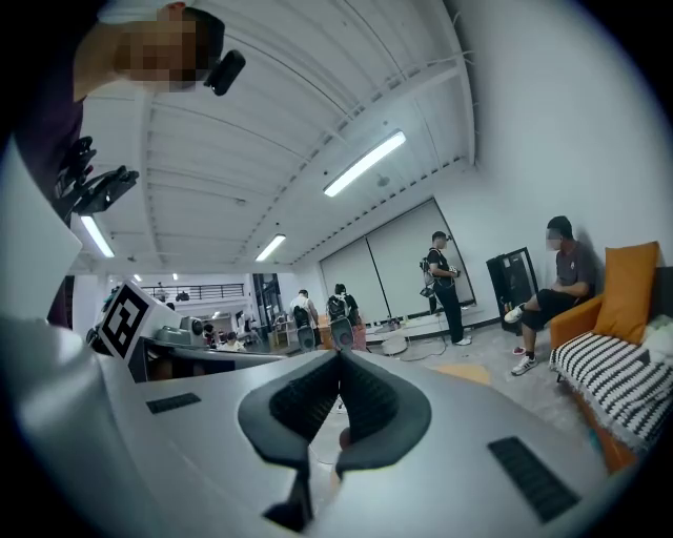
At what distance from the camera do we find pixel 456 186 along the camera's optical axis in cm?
240.8

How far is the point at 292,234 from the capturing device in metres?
3.614

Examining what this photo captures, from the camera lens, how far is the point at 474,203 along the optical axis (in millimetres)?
2231

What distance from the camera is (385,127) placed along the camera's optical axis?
156.6 centimetres

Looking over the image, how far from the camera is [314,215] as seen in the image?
3.152 m

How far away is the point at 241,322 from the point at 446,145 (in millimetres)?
7220

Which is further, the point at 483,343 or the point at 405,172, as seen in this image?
the point at 405,172

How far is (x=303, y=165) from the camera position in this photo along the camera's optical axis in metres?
1.940

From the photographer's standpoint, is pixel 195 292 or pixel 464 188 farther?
pixel 195 292

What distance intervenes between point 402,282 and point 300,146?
3052mm

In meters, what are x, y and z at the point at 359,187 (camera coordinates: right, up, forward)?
(0.334, 1.526, 2.681)

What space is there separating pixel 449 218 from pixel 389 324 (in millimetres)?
2478

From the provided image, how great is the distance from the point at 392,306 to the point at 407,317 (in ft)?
1.357

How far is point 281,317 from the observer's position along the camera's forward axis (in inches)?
196.98

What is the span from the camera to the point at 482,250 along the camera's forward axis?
2211 mm

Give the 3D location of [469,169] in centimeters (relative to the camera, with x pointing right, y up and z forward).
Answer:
(242.1, 192.4, 220.5)

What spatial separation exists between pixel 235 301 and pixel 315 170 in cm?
473.7

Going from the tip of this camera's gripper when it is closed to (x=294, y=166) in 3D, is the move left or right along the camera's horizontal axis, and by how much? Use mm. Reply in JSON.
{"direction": "left", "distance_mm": 619}

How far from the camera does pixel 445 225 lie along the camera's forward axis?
107.86 inches

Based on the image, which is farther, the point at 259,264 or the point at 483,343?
the point at 259,264

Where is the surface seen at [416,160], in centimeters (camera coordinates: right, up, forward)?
(130.1, 190.7, 224.7)

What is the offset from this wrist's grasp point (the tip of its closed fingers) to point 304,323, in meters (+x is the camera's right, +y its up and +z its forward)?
(-0.702, -0.955, 2.902)

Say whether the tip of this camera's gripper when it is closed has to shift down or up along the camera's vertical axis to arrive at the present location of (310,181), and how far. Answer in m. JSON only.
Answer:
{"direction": "up", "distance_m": 1.420}

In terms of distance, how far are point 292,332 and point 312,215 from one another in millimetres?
3472

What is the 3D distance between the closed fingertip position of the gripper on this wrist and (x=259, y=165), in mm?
2383

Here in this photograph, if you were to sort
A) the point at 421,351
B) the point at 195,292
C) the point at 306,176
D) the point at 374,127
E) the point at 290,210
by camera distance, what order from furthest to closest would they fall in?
the point at 195,292, the point at 290,210, the point at 421,351, the point at 306,176, the point at 374,127

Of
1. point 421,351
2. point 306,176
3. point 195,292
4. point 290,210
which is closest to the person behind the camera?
point 306,176
